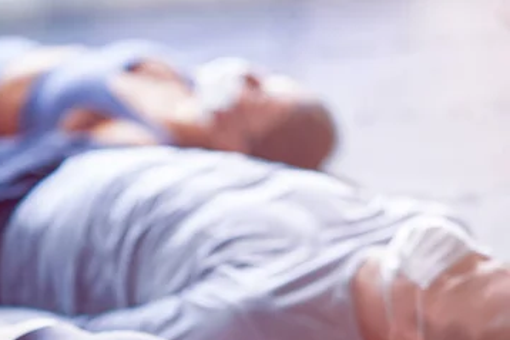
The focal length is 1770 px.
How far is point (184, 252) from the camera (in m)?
2.495
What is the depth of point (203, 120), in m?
2.887
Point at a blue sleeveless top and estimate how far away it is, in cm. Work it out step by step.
Location: (91, 87)
Edges: (23, 108), (175, 63)
Size in pixels = sqrt((175 - 23)**2 + (108 - 63)**2) = 159 px
True size ~ 25.8 cm
Distance = focal length * true size / size in pixels = 1770 * 25.8 / 159 = 287.2 cm
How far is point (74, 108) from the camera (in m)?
2.849
